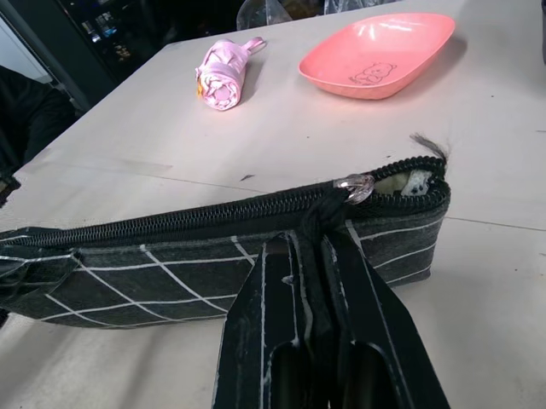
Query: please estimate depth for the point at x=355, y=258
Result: 3.0 in.
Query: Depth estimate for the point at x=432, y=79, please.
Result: 12.8 in.
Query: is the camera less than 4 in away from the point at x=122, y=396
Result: No.
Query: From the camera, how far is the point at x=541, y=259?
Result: 7.2 in.
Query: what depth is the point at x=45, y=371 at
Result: 9.8 in.
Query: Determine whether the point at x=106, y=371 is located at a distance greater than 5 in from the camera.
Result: Yes.
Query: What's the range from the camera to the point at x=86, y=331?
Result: 10.2 in.
